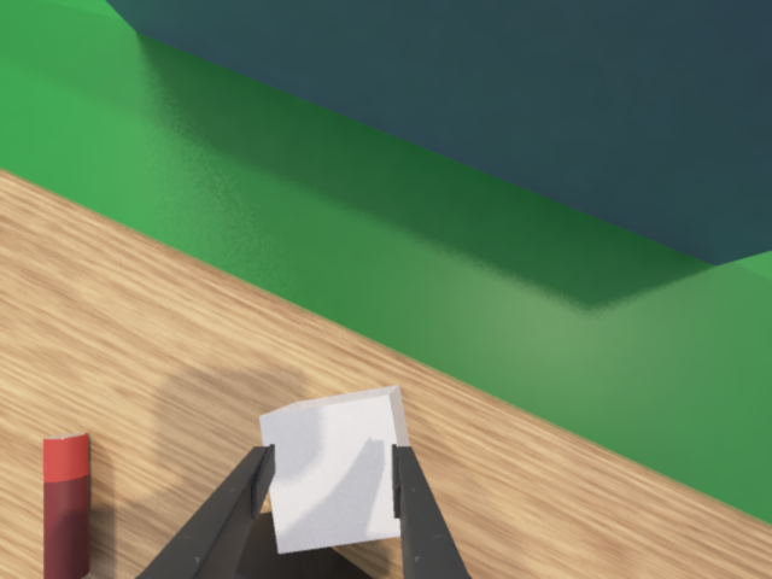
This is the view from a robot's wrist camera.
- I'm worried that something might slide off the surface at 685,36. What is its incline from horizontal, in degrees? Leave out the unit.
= 90
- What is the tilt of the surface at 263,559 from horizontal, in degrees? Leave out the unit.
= 90
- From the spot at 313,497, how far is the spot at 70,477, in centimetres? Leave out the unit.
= 9.9
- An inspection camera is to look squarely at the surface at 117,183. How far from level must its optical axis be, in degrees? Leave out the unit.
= 90
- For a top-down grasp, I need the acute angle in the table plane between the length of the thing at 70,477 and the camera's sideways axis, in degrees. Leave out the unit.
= 86
